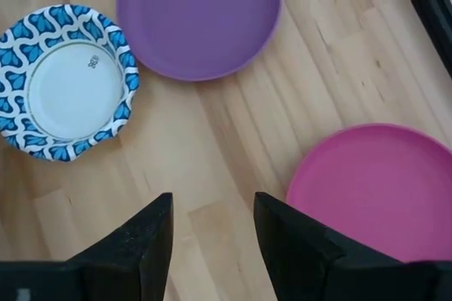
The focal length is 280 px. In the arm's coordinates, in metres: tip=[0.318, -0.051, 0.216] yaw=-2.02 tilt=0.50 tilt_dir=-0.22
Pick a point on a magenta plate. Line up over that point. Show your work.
Magenta plate: pixel (379, 182)
Spot straight below the gripper: (224, 194)
Error right in the image ≈ 0.176 m
Error up in the image ≈ 0.014 m
Image right, in the arm's axes = (cos(yaw), sin(yaw)) = (cos(-2.02), sin(-2.02)) = (-0.434, -0.901)
Image up, in the arm's axes = (-sin(yaw), cos(yaw)) = (0.901, -0.434)
Move = error right × image right + error up × image up = 0.176 × (-0.434, -0.901) + 0.014 × (0.901, -0.434) = (-0.064, -0.165) m
Goal = tip + move = (0.318, -0.051) + (-0.064, -0.165) = (0.254, -0.216) m
Distance to move = √((-0.064)² + (-0.165)²) = 0.177 m
Lined up before the move (within 0.02 m)? 0.177 ≥ 0.02, so no
